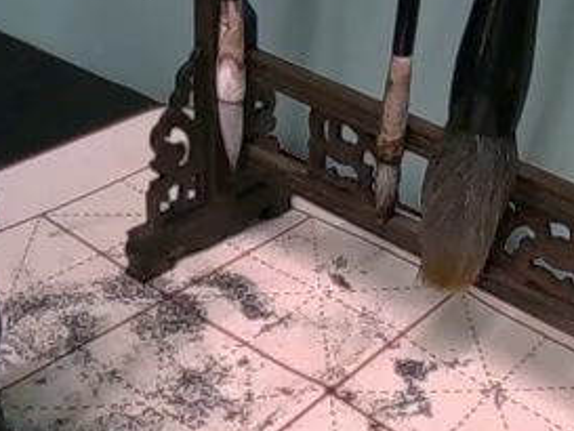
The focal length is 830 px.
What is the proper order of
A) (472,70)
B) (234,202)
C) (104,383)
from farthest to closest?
1. (234,202)
2. (104,383)
3. (472,70)

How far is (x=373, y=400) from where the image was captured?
13.25 inches

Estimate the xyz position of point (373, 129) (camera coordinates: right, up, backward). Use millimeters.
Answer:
(35, 34, -331)

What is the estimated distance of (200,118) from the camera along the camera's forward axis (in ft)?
1.284

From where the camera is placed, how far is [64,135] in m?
0.524

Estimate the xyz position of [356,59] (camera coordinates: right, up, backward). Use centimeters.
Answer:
(3.9, 8.6, -46.4)

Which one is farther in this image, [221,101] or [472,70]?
[221,101]

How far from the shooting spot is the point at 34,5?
635mm

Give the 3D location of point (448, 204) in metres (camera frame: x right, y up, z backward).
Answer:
(0.056, 0.004, -0.282)

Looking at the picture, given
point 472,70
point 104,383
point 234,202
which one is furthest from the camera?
point 234,202

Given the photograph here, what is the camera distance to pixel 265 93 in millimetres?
385

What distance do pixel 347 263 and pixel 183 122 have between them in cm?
10.6

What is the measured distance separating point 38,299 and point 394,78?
19.5cm

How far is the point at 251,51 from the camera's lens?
0.366 m

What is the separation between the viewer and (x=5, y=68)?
608mm

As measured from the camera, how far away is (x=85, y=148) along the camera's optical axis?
50.9 cm

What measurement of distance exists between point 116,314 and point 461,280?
6.41 inches

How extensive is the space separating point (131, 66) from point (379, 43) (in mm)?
210

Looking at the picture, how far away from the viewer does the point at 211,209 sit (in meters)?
0.415

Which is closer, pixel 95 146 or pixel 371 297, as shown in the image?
pixel 371 297

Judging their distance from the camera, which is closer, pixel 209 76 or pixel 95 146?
pixel 209 76

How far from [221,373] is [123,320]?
2.25 inches

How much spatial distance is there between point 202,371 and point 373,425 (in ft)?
0.250
